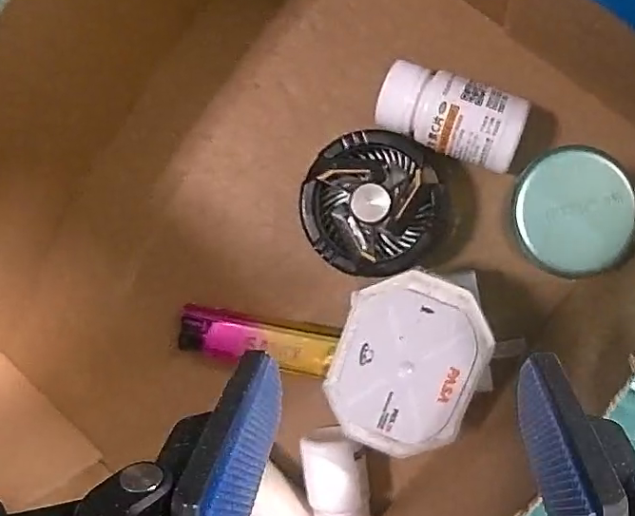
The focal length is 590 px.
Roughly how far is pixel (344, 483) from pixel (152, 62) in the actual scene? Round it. 21 centimeters
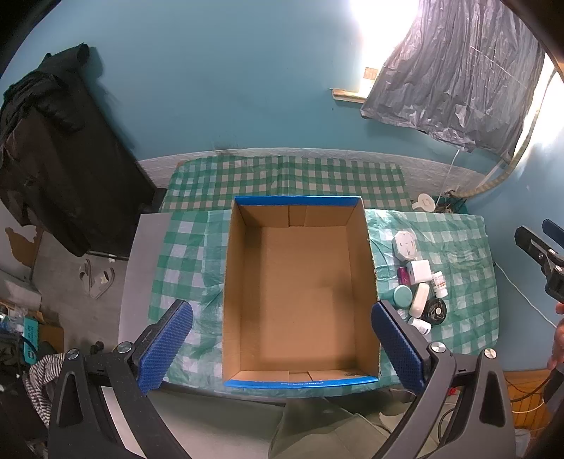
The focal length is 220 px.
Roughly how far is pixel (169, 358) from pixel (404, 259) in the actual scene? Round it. 46 centimeters
